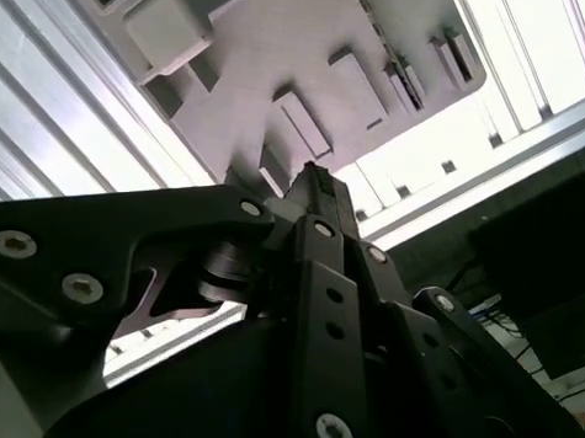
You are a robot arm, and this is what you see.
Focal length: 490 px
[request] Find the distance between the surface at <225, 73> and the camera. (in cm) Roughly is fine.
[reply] 35 cm.
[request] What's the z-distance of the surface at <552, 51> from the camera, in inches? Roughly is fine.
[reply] 14 in.
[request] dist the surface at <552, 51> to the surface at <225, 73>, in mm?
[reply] 229 mm.
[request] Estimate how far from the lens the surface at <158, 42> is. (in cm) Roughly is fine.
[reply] 20 cm.
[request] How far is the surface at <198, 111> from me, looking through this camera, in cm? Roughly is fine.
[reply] 36 cm.
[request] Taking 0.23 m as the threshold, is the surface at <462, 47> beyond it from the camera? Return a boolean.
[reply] True
